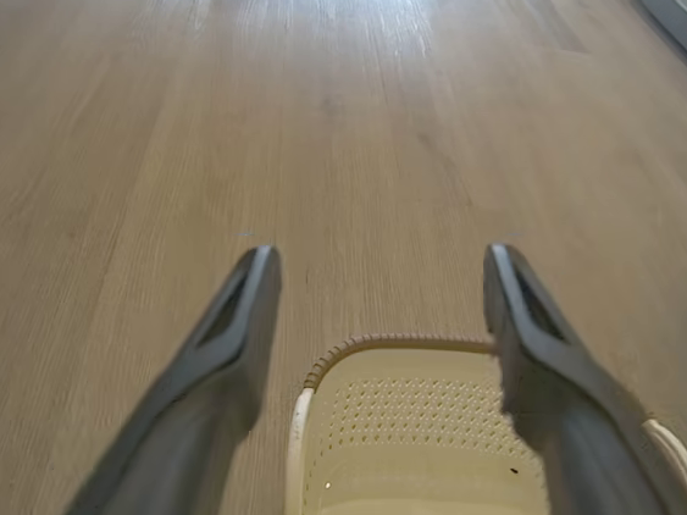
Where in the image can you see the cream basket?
(308, 498)

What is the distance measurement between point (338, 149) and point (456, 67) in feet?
1.314

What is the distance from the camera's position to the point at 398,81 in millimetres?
1104

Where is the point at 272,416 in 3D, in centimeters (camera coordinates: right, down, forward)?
(-6.7, 15.0, 60.0)

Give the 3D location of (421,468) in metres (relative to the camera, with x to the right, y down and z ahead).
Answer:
(0.075, 0.201, 0.594)

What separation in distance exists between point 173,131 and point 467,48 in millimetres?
677

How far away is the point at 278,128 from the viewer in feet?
3.113

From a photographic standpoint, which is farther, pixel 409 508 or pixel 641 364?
pixel 641 364

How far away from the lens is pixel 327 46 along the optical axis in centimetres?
115.4

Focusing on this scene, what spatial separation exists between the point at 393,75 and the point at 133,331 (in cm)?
69.1

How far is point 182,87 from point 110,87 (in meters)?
0.109

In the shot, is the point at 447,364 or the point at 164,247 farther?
the point at 164,247

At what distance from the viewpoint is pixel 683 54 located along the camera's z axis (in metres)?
1.414

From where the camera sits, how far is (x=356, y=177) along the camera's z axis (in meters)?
0.896

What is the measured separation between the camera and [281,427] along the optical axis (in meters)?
0.612

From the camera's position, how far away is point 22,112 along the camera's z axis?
0.890 meters

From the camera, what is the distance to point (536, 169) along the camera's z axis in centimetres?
97.6
